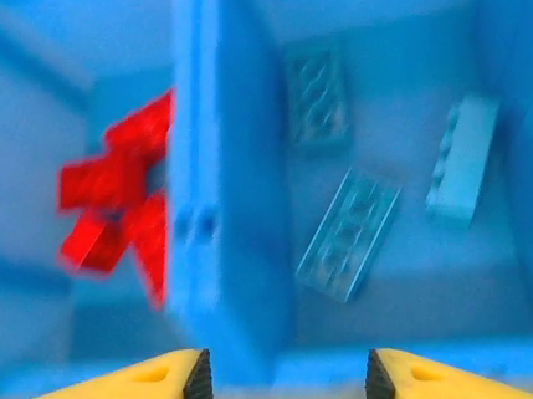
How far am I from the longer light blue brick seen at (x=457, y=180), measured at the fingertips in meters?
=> ~0.184 metres
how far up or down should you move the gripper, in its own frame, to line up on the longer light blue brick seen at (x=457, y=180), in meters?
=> 0.033 metres down
